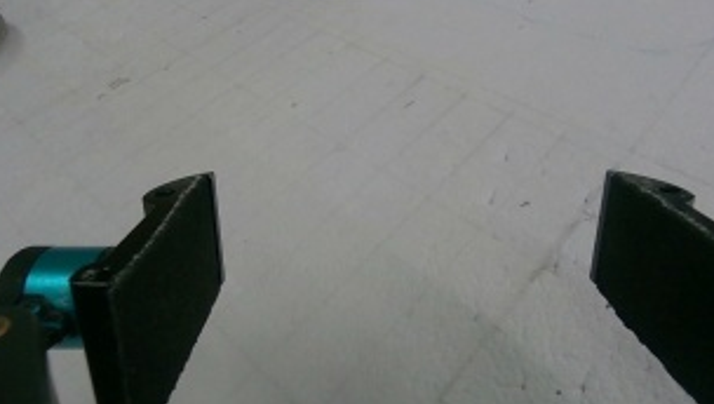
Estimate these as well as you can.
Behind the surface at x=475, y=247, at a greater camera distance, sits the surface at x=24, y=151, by 4.8 cm.
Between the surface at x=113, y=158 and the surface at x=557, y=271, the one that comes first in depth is the surface at x=557, y=271.
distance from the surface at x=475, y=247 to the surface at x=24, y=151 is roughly 17.2 cm
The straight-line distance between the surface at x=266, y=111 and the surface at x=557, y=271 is 11.8 cm.
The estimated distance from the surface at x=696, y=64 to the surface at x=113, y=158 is 21.8 cm.
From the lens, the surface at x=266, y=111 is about 19.5 cm away.
